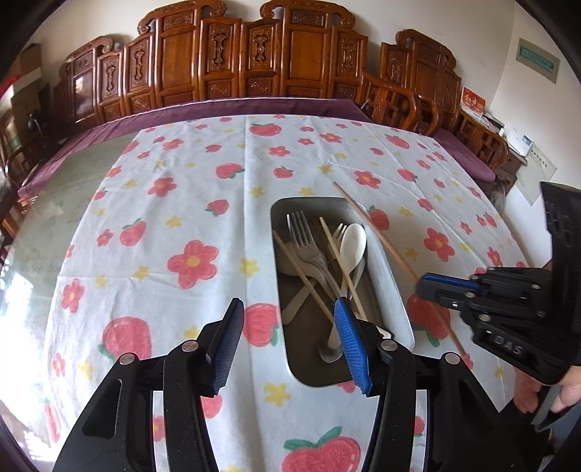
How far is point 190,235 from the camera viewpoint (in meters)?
0.290

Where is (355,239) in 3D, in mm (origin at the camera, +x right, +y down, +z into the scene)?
(83, -9, 274)

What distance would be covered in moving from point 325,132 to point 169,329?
1.774 feet

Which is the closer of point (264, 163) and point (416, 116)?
point (264, 163)

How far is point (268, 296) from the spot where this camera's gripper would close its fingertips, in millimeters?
123

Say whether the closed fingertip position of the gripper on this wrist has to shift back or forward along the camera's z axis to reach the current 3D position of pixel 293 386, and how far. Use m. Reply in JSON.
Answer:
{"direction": "forward", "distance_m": 0.062}

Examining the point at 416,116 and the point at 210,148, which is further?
the point at 416,116

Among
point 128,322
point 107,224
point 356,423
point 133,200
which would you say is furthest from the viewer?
point 133,200

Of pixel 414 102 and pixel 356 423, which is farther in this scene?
pixel 414 102

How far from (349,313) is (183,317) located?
0.195 meters

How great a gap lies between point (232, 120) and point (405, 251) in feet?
1.742

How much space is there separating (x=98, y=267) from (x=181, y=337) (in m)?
0.182

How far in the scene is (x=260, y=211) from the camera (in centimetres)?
32.6

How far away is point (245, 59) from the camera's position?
0.851 m

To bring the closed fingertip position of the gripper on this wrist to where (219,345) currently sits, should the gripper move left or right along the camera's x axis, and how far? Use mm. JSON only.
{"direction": "left", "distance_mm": 29}

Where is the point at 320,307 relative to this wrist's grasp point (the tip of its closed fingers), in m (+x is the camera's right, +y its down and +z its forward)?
(0.033, 0.029, 0.098)

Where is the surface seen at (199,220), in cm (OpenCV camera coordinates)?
(-13.3, -3.9, 30.6)

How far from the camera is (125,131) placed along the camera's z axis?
29.11 inches

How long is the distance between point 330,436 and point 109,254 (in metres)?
0.371

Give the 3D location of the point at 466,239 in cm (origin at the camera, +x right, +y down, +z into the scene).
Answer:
(35.2, -1.4, 34.3)

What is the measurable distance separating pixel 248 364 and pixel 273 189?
0.266m

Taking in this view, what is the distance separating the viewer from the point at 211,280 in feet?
0.833

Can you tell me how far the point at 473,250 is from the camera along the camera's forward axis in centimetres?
32.9

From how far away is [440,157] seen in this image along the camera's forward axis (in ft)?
1.818

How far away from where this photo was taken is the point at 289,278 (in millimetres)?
262

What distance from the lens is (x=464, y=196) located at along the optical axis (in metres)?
0.439

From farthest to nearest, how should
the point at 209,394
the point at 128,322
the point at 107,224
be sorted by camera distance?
the point at 107,224
the point at 128,322
the point at 209,394
